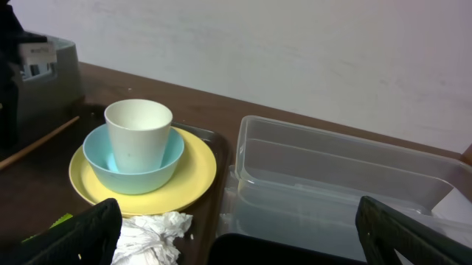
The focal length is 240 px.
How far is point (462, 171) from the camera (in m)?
0.317
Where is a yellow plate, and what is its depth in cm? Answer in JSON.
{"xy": [171, 198], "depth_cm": 29.0}
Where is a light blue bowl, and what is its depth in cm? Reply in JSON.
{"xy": [125, 183], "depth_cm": 27.5}
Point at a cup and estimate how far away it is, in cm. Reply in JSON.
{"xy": [138, 118], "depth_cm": 30.5}
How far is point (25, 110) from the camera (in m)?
0.355
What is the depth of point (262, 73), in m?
0.574
